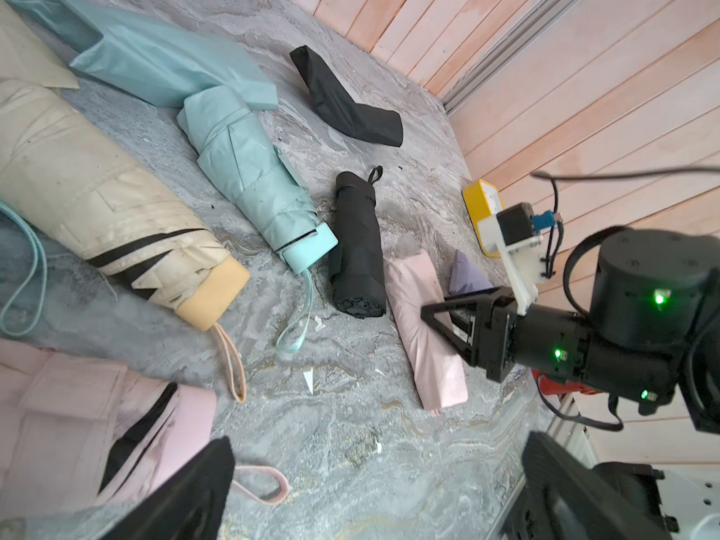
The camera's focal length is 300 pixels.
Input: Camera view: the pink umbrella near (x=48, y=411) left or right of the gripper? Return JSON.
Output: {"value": "left"}
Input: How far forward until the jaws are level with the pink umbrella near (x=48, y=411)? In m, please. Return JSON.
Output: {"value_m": 0.028}
